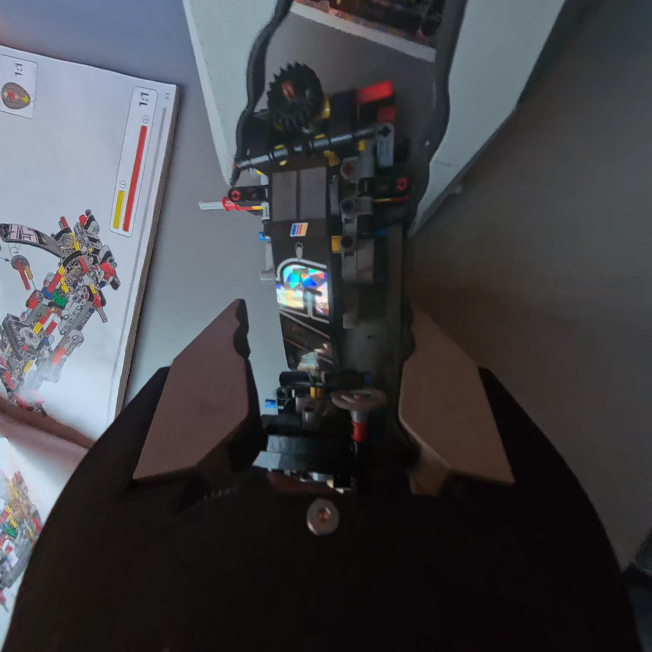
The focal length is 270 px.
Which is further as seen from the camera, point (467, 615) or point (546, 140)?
point (546, 140)

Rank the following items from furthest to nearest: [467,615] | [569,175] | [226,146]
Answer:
[569,175]
[226,146]
[467,615]

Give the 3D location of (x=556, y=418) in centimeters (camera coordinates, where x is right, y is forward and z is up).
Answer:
(12.1, 14.4, -4.9)

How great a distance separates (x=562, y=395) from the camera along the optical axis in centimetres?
14.2

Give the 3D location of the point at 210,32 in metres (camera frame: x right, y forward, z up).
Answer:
(-0.034, 0.081, 0.087)

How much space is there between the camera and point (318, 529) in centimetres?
5.3

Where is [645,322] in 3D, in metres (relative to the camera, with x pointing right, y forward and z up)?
(0.153, 0.131, 0.002)

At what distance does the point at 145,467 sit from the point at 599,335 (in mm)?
193

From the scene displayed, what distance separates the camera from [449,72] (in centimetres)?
8.2

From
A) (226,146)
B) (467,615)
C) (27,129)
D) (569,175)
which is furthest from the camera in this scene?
(27,129)

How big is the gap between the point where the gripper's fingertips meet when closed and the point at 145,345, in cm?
13.2

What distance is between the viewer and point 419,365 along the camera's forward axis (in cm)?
9.0

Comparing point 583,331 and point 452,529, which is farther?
point 583,331

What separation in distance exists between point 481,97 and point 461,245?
68 millimetres

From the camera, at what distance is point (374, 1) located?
0.449ft

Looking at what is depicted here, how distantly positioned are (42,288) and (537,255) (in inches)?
12.22

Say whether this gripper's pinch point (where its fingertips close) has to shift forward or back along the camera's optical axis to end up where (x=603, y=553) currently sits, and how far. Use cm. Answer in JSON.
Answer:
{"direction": "back", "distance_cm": 10.4}

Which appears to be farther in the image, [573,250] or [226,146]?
[573,250]

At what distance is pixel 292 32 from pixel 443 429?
0.20m

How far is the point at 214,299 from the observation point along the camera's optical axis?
0.17 metres

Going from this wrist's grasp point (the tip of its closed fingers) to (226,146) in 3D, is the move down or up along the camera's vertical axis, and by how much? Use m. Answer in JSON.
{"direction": "up", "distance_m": 0.057}

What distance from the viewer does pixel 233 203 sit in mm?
139

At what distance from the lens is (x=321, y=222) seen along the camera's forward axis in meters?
0.11

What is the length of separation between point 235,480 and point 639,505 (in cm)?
20.5

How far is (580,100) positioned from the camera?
0.413 feet

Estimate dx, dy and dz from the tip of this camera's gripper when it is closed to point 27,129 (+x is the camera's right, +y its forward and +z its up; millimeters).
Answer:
(-196, 28, 114)

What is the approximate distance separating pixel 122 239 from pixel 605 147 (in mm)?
267
